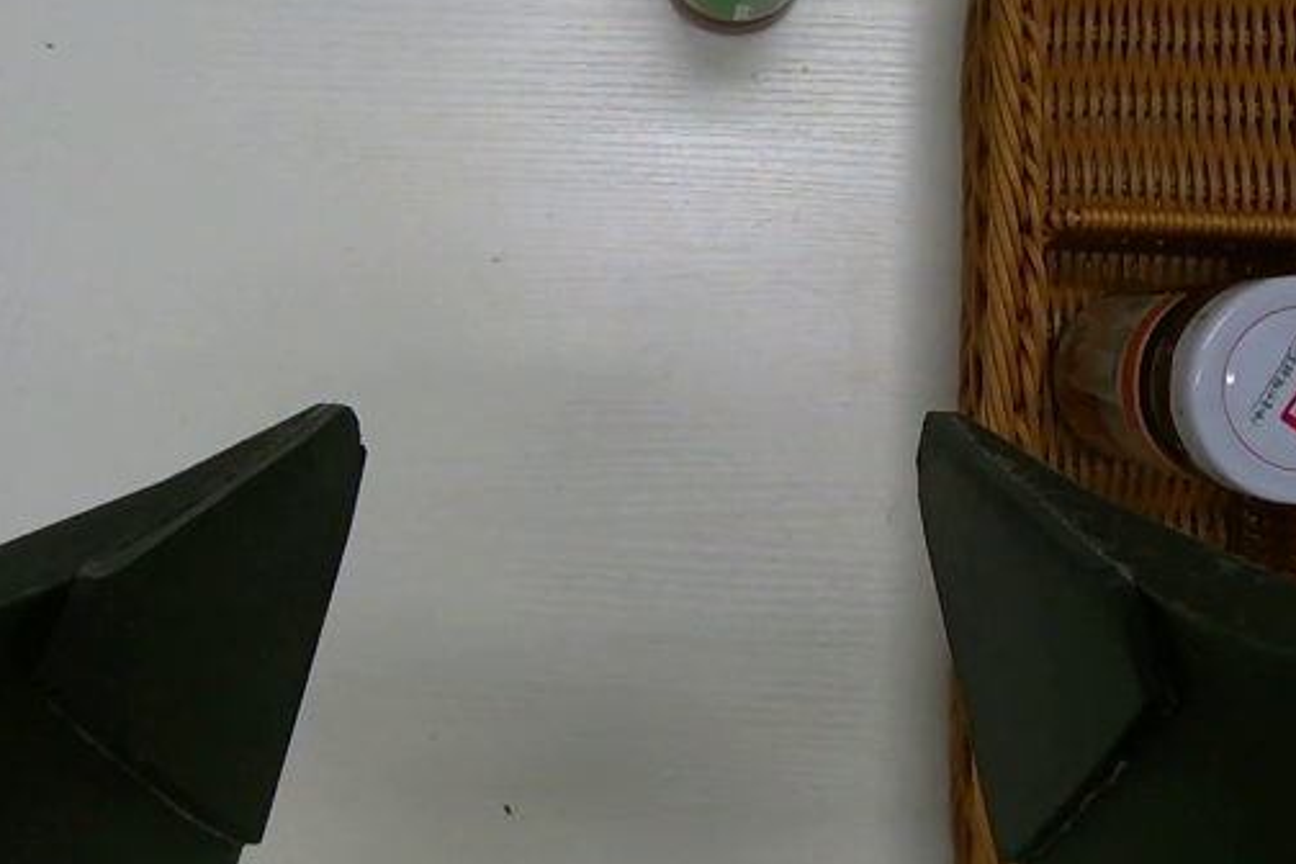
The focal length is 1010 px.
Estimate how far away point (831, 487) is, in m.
0.37
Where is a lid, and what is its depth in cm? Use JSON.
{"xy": [1292, 366], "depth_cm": 26.8}
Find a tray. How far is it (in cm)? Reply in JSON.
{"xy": [1240, 63], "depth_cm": 36.6}
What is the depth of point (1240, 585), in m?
0.08
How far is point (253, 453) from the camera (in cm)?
12.2
